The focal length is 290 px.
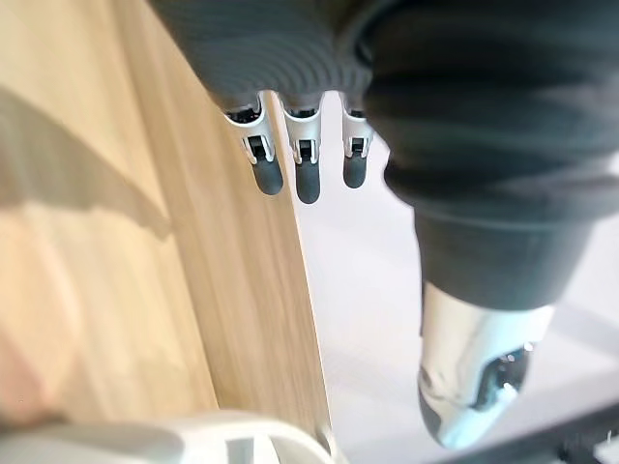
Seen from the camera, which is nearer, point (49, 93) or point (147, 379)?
point (49, 93)

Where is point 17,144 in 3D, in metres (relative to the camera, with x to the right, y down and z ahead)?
(-0.090, -0.029, 0.086)

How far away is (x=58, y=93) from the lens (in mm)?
95

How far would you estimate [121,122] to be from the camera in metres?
0.11

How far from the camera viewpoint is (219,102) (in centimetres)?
9.0

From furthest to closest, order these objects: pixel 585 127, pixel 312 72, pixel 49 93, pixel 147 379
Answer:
pixel 147 379, pixel 49 93, pixel 312 72, pixel 585 127

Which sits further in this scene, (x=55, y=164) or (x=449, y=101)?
(x=55, y=164)

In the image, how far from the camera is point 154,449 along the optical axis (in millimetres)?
96

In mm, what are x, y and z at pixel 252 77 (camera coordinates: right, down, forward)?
(-15, -38, 69)

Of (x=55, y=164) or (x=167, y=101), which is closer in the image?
(x=55, y=164)

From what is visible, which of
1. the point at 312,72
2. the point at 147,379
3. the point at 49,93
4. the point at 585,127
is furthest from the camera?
the point at 147,379

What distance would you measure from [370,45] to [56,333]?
12.0cm

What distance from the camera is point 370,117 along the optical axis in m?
0.06

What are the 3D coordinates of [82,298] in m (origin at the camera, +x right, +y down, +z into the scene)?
(-0.080, 0.020, 0.099)

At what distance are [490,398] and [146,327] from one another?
121mm

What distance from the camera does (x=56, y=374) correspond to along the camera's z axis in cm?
9.1

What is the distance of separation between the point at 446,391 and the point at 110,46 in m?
0.16

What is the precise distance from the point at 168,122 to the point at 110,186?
34 mm

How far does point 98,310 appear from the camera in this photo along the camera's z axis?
10.3 centimetres

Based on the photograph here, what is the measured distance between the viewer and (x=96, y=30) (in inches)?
4.09

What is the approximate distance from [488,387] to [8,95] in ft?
0.51

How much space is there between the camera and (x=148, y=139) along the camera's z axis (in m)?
0.12

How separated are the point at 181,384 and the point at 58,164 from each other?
9.6 centimetres
